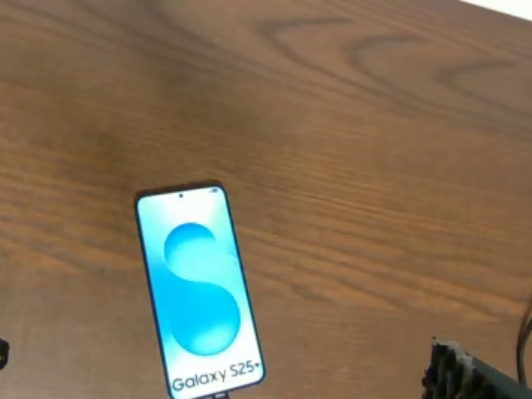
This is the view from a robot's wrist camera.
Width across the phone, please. Something like 7.4 cm.
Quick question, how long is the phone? 16.0 cm or so.
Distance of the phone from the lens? Estimated at 36.3 cm.
